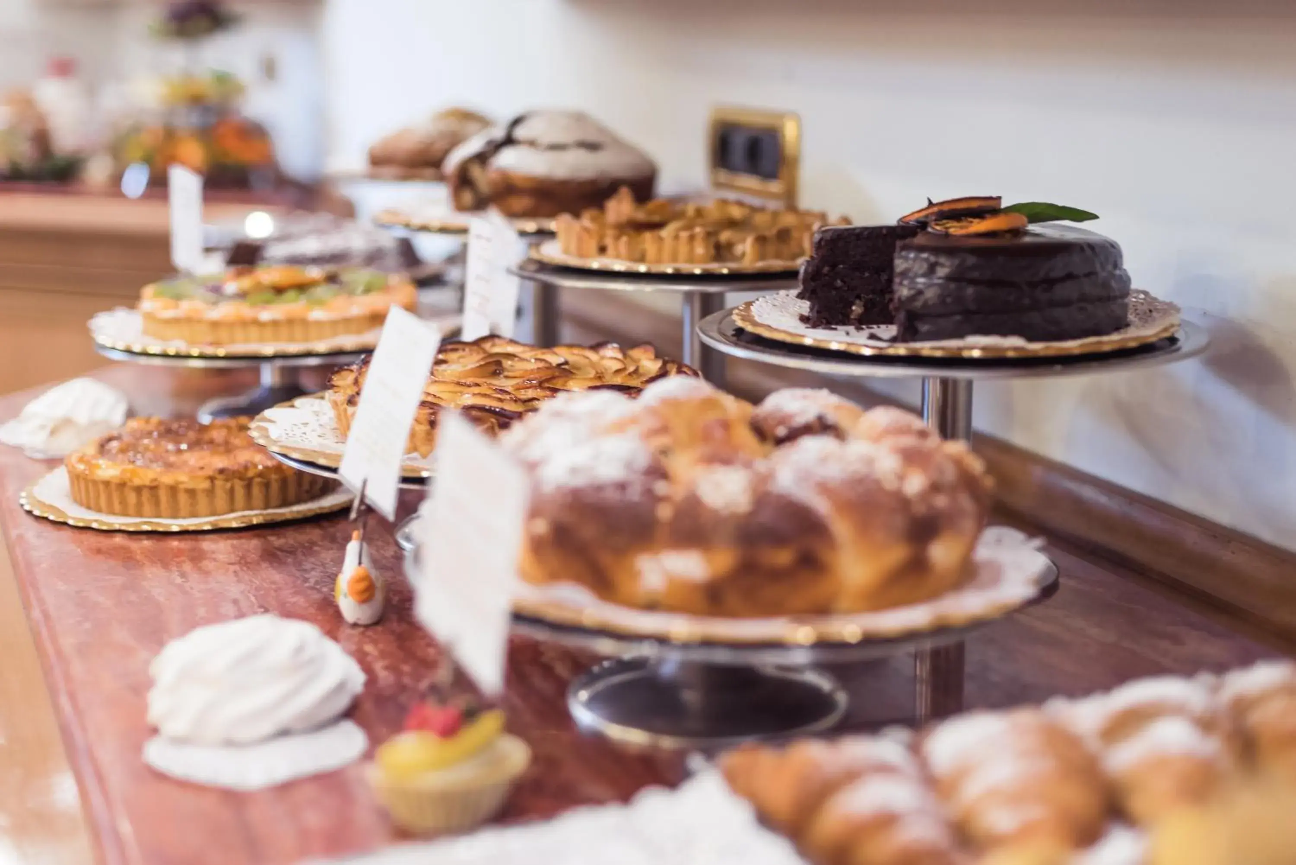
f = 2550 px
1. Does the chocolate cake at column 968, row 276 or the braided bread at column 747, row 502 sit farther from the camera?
The chocolate cake
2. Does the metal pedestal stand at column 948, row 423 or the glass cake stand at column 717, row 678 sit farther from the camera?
The metal pedestal stand
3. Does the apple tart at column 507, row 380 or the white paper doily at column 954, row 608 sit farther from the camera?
The apple tart
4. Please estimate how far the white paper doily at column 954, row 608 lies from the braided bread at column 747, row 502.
About 12.0 centimetres
